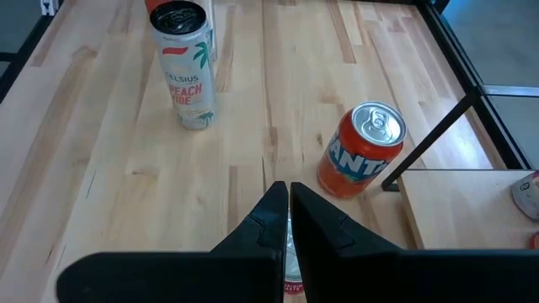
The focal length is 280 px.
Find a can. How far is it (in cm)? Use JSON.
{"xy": [365, 143], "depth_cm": 25.2}
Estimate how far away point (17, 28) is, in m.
0.461
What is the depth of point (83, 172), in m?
0.337
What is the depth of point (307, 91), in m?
0.444
